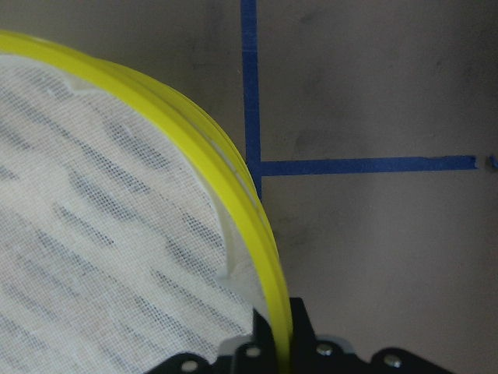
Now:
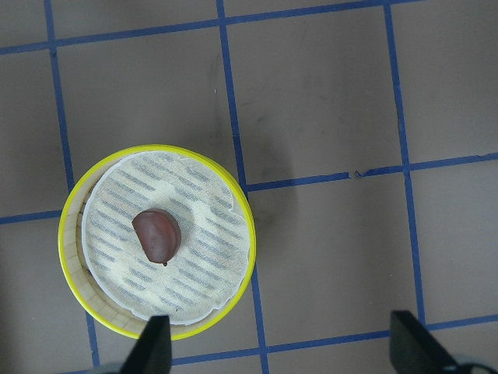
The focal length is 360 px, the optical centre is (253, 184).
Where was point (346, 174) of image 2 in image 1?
[471, 159]
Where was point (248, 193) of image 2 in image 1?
[263, 180]
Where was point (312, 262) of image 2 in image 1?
[373, 325]
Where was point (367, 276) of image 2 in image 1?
[473, 356]
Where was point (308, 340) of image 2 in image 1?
out of view
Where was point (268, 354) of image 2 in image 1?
out of view
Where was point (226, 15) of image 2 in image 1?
out of view
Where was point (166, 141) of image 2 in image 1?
[94, 48]
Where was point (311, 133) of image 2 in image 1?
[414, 63]
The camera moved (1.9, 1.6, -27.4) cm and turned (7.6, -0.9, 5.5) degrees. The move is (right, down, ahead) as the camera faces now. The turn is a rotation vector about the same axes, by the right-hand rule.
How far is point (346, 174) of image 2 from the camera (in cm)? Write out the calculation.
Same point in image 1: (471, 159)
Lens distortion: small
Corrected for the turn = (471, 159) rotated by (-7.6, 0.9, -5.5) degrees = (477, 186)
Shift in x = 477 - 346 = 131 px
Pixels from centre = 477 - 253 = 224 px
Depth = (focal length * move right - pixels from centre * move ahead) / shift = (360 * 1.9 - 224 * (-27.4)) / 131 = (684 - (-6137.6)) / 131 = 6821.6 / 131 = 52.1 cm
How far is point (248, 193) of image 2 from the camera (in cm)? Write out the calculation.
Same point in image 1: (263, 180)
Lens distortion: small
Corrected for the turn = (263, 180) rotated by (-7.6, 0.9, -5.5) degrees = (271, 227)
Shift in y = 227 - 193 = 34 px
Pixels from centre = 227 - 184 = 43 px
Depth = (focal length * move down - pixels from centre * move ahead) / shift = (360 * 1.6 - 43 * (-27.4)) / 34 = (576 - (-1178.2)) / 34 = 1754.2 / 34 = 51.6 cm
